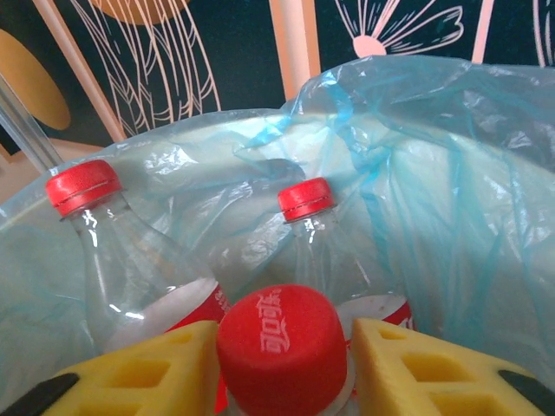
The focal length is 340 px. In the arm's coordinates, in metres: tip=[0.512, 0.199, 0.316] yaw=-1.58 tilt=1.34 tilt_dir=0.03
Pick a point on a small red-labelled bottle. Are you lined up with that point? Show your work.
Small red-labelled bottle: at (286, 366)
Where the gripper would land if it went straight down: (284, 338)
Offset right in the image ≈ 0.002 m
Offset up in the image ≈ -0.014 m
Image right, in the arm's axes = (cos(yaw), sin(yaw)) = (cos(-1.58), sin(-1.58)) = (-0.009, -1.000)
Image up, in the arm's axes = (-sin(yaw), cos(yaw)) = (1.000, -0.009)
Move = offset right · image right + offset up · image up = 0.002 · (-0.009, -1.000) + (-0.014) · (1.000, -0.009) = (-0.014, -0.002) m
Goal = tip + move = (0.512, 0.199) + (-0.014, -0.002) = (0.498, 0.197) m
Distance to move = √((-0.014)² + (-0.002)²) = 0.014 m
Lined up (within 0.02 m)? 0.014 < 0.02, so yes
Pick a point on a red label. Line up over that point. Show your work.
Red label: at (212, 309)
Where the gripper would land if it went straight down: (284, 338)
Offset right in the image ≈ -0.040 m
Offset up in the image ≈ 0.045 m
Image right, in the arm's axes = (cos(yaw), sin(yaw)) = (cos(-1.58), sin(-1.58)) = (-0.009, -1.000)
Image up, in the arm's axes = (-sin(yaw), cos(yaw)) = (1.000, -0.009)
Move = offset right · image right + offset up · image up = -0.040 · (-0.009, -1.000) + 0.045 · (1.000, -0.009) = (0.045, 0.040) m
Goal = tip + move = (0.512, 0.199) + (0.045, 0.040) = (0.557, 0.239) m
Distance to move = √(0.045² + 0.040²) = 0.060 m
Lined up before moving (within 0.02 m)? 0.060 ≥ 0.02, so no
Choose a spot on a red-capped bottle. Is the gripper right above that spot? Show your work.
Red-capped bottle: at (330, 268)
Where the gripper would land if it went straight down: (284, 338)
Offset right in the image ≈ 0.017 m
Offset up in the image ≈ 0.082 m
Image right, in the arm's axes = (cos(yaw), sin(yaw)) = (cos(-1.58), sin(-1.58)) = (-0.009, -1.000)
Image up, in the arm's axes = (-sin(yaw), cos(yaw)) = (1.000, -0.009)
Move = offset right · image right + offset up · image up = 0.017 · (-0.009, -1.000) + 0.082 · (1.000, -0.009) = (0.082, -0.018) m
Goal = tip + move = (0.512, 0.199) + (0.082, -0.018) = (0.594, 0.181) m
Distance to move = √(0.082² + (-0.018)²) = 0.084 m
Lined up (within 0.02 m)? 0.084 ≥ 0.02, so no
